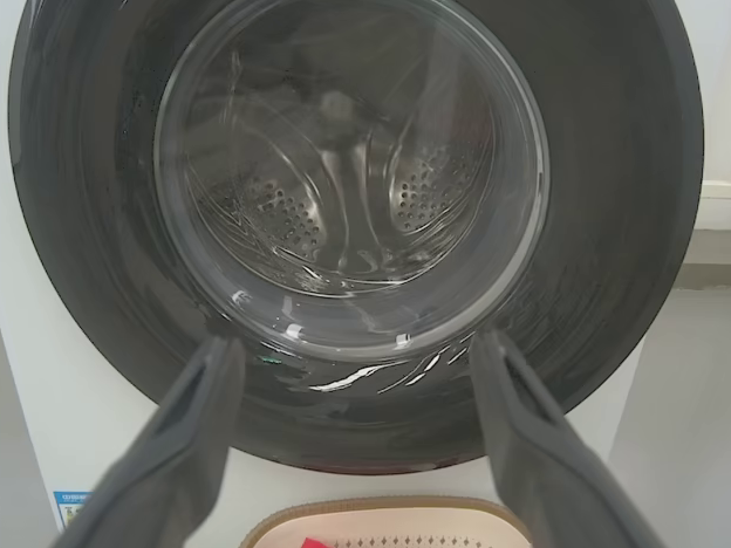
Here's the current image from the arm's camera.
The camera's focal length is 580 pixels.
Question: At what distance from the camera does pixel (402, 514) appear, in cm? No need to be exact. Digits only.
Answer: 55

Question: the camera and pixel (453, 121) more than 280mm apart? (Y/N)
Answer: Y.

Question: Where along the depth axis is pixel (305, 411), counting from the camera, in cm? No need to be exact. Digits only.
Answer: 49

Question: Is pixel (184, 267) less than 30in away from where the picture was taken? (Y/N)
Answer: Y.

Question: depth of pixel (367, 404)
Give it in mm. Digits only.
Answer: 488

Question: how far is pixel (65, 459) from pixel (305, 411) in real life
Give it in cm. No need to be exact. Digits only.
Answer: 25

